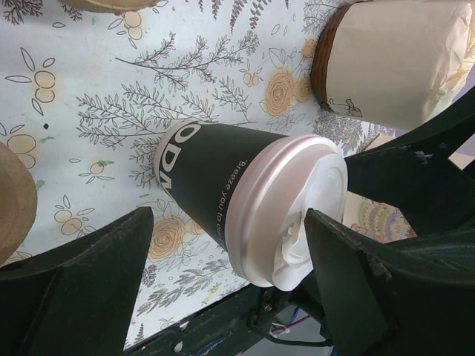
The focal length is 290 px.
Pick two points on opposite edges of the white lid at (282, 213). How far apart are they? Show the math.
Actual size ≈ 8.2 cm
Edge pixels: (245, 278), (326, 138)
Size in the image = √((326 - 245)² + (278 - 138)²) = 162 px
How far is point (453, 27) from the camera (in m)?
0.22
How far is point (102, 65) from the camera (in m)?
0.17
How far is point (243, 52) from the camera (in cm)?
23.4
